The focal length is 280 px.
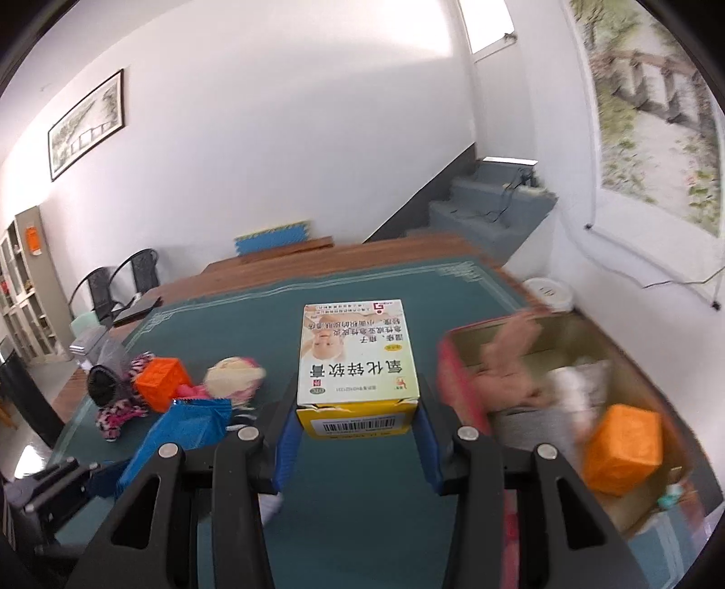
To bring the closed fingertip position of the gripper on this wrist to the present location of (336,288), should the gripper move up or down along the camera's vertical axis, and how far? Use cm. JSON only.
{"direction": "up", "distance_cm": 7.5}

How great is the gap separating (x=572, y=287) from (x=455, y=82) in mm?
1712

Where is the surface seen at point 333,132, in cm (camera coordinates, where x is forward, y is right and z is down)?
(166.2, -15.8, -123.6)

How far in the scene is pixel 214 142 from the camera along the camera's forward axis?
1547mm

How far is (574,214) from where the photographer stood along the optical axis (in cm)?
100.3

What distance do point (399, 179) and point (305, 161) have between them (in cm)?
70.6

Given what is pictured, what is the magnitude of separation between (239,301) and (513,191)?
148.4 cm

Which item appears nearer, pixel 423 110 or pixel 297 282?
pixel 297 282

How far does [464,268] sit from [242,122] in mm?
1885

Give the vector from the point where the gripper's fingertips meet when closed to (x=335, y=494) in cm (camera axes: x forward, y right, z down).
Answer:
(6.0, -1.8, 11.4)

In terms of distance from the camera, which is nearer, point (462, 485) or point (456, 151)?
point (462, 485)

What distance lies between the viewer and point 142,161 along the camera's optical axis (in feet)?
4.815

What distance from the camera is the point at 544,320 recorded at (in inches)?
10.36

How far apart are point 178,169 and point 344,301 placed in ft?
6.617

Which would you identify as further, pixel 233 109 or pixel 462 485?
pixel 233 109

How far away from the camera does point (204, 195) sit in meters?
1.729

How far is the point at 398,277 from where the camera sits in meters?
0.515

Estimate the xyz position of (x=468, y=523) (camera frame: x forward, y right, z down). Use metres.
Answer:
(0.043, 0.024, 0.046)

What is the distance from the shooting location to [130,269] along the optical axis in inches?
71.72

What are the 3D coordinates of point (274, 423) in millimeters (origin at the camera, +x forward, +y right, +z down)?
(82, -26, 37)

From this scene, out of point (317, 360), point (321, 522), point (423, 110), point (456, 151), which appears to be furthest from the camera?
point (456, 151)

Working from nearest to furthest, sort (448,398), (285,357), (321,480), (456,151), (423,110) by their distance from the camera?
1. (321,480)
2. (448,398)
3. (285,357)
4. (423,110)
5. (456,151)

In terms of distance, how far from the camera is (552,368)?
0.256 m

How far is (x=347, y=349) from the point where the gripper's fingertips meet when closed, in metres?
0.032

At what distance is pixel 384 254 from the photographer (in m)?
0.633

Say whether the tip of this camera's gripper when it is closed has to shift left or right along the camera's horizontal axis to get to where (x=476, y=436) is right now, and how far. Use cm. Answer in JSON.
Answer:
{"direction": "right", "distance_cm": 3.6}

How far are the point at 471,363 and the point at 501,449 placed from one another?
0.232 m
